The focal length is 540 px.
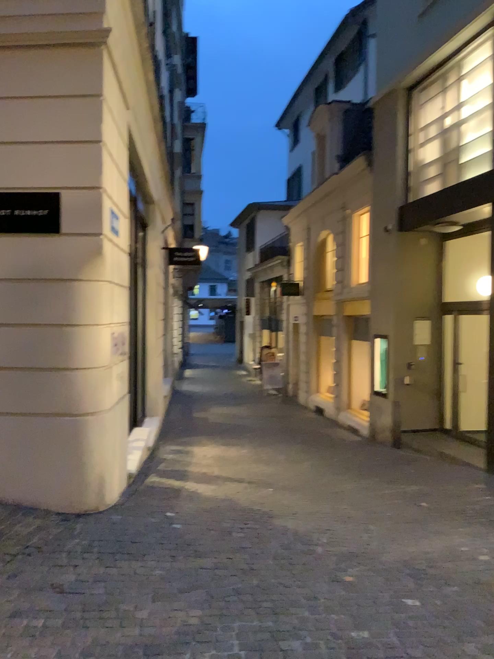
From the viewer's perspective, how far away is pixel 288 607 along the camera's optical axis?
309 cm

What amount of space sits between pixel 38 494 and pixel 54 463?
29cm

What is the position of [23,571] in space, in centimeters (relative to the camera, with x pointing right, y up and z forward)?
(-139, -155, 339)

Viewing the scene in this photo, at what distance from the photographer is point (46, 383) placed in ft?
15.1

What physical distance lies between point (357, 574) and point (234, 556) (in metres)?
0.85

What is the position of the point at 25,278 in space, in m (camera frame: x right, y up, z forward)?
(-1.86, 0.37, 4.61)

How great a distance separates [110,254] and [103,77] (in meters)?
1.48

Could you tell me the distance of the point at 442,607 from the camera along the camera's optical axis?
10.3ft

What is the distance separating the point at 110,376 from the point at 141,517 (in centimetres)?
121

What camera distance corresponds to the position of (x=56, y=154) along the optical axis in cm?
456

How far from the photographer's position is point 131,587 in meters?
3.25

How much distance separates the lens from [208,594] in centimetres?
322

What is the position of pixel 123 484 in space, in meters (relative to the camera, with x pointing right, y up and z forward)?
(-1.12, -1.48, 4.98)

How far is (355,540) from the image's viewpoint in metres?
4.34

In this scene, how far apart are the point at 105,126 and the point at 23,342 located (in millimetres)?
1946

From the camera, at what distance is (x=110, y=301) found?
4688mm

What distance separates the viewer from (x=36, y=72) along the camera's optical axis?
455 cm
